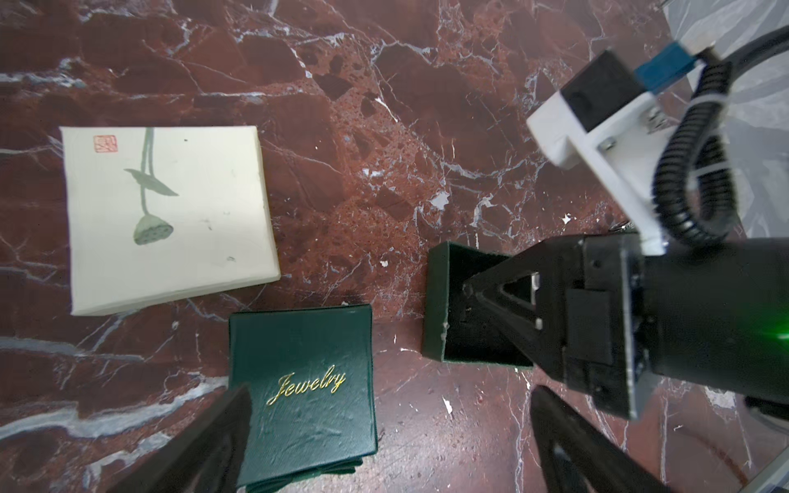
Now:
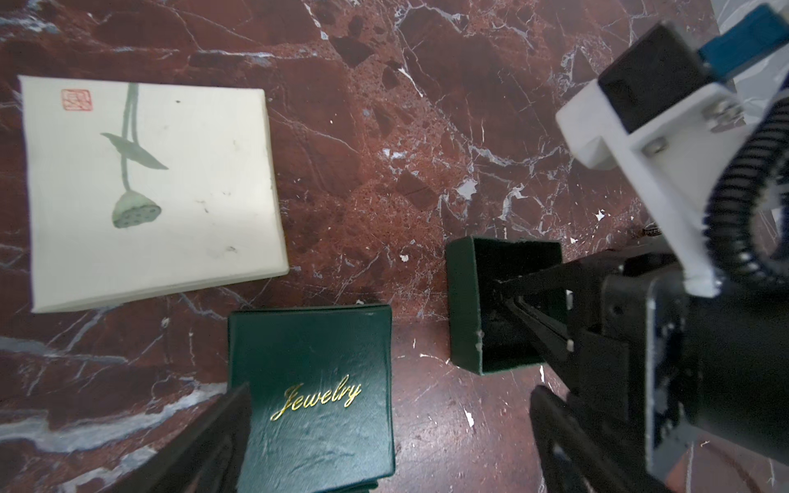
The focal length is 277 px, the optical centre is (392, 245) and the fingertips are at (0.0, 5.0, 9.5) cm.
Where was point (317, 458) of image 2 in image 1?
[308, 438]
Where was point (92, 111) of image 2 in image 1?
[117, 152]
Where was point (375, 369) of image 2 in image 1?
[358, 360]
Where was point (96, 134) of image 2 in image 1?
[120, 170]
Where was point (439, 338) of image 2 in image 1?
[418, 334]
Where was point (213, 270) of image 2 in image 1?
[216, 276]
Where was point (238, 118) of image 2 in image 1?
[235, 151]
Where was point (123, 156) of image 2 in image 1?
[142, 187]
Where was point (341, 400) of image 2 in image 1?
[328, 387]
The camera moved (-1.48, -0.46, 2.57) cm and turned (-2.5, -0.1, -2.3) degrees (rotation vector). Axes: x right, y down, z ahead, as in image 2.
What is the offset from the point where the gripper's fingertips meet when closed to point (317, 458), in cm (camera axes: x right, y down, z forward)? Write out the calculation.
Same point in image 1: (308, 438)
Lens distortion: small
Corrected for the turn = (308, 438) rotated by (2.5, 0.1, 2.3) degrees = (304, 417)
Parallax in y = 417 - 458 = -41 px
Pixels from centre = 417 - 245 = 172 px
Depth = (focal length * move down - pixels from centre * move ahead) / parallax = (277 * (-0.46) - 172 * 2.57) / (-41) = (-127.42 - 442.04) / (-41) = -569.46 / (-41) = 13.9 cm
Right of the camera: about -3.8 cm
Down from the camera: about 10.1 cm
From the fingertips = (right, down, depth) - fingertips = (-3.8, 10.1, 13.9) - (0.0, 5.0, 9.5) = (-3.8, 5.1, 4.4) cm
Would closing now pinch that exact spot? no
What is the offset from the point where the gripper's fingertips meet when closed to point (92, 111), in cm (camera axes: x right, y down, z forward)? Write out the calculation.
Same point in image 1: (117, 152)
Lens distortion: small
Corrected for the turn = (117, 152) rotated by (2.5, 0.1, 2.3) degrees = (118, 127)
Parallax in x = 118 - 92 = 26 px
Pixels from centre = 118 - 392 = -274 px
Depth = (focal length * move right - pixels from centre * move ahead) / parallax = (277 * (-1.48) - (-274) * 2.57) / 26 = (-409.96 - (-704.18)) / 26 = 294.22 / 26 = 11.3 cm
Right of the camera: about -12.3 cm
Down from the camera: about -5.1 cm
From the fingertips = (right, down, depth) - fingertips = (-12.3, -5.1, 11.3) - (0.0, 5.0, 9.5) = (-12.3, -10.1, 1.8) cm
Would closing now pinch that exact spot? no
